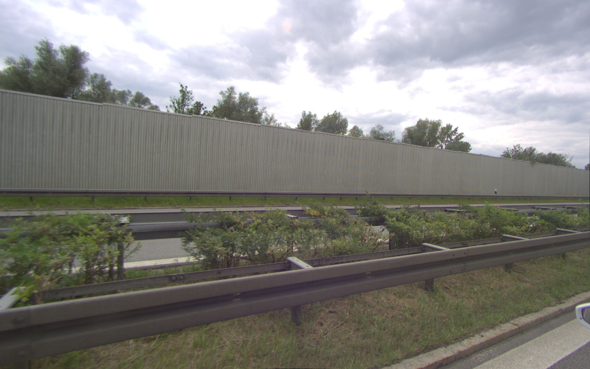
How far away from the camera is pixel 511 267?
4939 millimetres

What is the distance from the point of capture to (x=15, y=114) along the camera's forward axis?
41.5ft

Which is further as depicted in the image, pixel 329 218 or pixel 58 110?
pixel 58 110

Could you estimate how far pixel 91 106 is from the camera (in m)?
13.9

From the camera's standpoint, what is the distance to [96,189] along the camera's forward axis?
1258cm

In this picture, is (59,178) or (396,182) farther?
(396,182)

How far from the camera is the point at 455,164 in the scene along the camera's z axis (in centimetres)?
2858

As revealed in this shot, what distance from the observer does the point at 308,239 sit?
11.9ft

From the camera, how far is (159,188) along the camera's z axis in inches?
542

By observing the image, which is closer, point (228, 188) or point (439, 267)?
point (439, 267)

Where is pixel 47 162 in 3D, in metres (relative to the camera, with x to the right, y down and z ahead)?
(-10.94, -1.00, 13.27)

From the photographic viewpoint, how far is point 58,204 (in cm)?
1172

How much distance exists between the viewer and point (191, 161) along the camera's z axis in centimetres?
1626

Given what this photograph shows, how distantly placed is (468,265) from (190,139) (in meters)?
15.1

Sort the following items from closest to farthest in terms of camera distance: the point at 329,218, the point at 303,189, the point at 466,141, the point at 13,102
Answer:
the point at 329,218
the point at 13,102
the point at 303,189
the point at 466,141

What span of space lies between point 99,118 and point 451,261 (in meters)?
15.8

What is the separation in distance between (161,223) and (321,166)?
17663mm

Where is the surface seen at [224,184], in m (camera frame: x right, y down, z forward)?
(-4.15, -0.13, 17.27)

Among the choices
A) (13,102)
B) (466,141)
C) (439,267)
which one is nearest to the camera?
(439,267)

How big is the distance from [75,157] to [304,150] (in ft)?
40.1

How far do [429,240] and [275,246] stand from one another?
2536 millimetres

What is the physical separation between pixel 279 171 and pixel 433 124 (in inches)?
2207

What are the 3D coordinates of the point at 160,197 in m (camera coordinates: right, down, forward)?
(-6.41, 0.49, 14.17)
